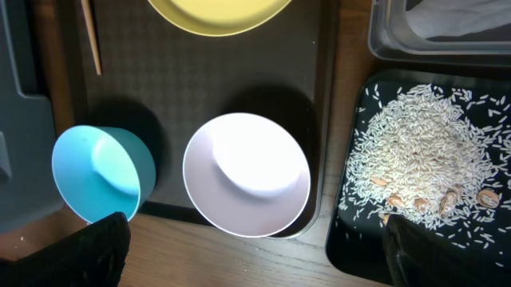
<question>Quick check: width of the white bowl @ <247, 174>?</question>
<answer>I'd say 12 centimetres.</answer>
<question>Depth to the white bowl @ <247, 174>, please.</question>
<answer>Somewhere near 28 centimetres.</answer>
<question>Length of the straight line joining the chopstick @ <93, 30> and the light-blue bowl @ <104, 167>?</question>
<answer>Close to 17 centimetres.</answer>
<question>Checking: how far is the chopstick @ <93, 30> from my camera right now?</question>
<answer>It's roughly 29 centimetres from the lens.</answer>
